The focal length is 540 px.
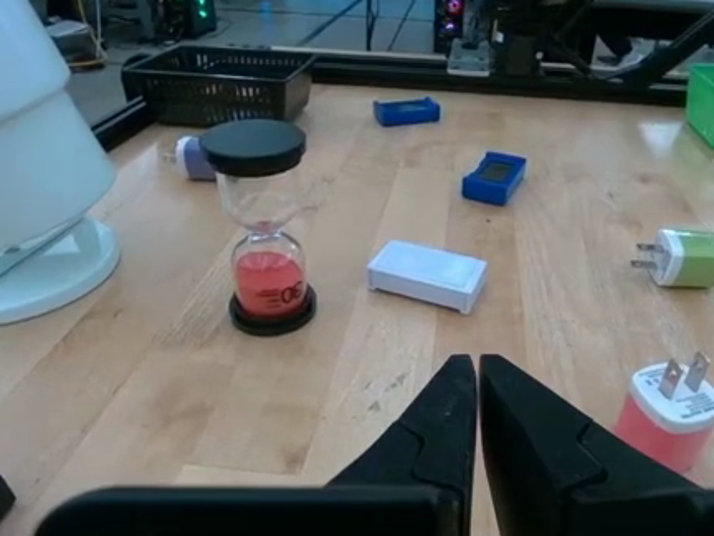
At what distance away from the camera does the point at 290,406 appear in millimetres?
241

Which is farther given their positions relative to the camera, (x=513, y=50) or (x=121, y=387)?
(x=513, y=50)

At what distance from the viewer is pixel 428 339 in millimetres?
273

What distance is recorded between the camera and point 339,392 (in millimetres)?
246

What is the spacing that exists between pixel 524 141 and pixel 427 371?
12.74 inches

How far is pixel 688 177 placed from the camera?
425mm

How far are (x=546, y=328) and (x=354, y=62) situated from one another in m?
0.50

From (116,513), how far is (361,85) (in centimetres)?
65.6

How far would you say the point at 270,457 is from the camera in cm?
21.9

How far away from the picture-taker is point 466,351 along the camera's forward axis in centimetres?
26.5

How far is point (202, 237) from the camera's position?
36.6cm

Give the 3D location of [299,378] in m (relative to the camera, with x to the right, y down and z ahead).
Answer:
(-0.026, 0.052, 0.255)

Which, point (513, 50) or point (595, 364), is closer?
point (595, 364)

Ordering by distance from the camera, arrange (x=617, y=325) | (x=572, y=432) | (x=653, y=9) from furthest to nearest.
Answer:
1. (x=653, y=9)
2. (x=617, y=325)
3. (x=572, y=432)

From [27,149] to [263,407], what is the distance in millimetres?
166

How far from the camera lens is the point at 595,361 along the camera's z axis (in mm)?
253

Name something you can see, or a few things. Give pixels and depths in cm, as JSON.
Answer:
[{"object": "red-sand hourglass", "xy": [268, 224], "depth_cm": 26.1}, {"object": "white block", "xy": [427, 277], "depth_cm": 29.1}, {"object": "pink plug", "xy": [668, 409], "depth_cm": 18.3}]

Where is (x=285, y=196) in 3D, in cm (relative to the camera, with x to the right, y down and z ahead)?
(-3.2, -3.3, 25.4)
